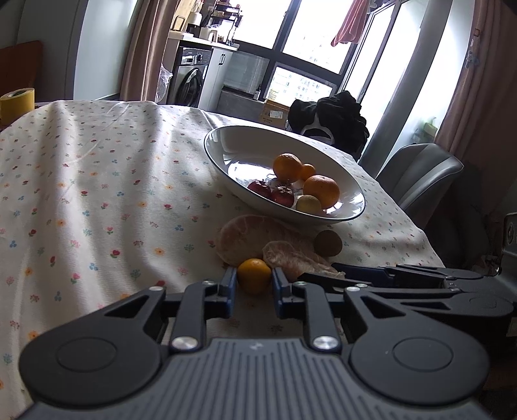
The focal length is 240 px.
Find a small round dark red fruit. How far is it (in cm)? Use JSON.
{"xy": [259, 185], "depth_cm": 23.9}
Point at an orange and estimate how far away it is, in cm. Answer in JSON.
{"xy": [322, 187], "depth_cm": 25.8}
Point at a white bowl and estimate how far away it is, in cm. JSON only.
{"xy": [243, 152], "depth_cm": 31.4}
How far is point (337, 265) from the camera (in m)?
0.182
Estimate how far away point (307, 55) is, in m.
2.203
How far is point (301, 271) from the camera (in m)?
0.166
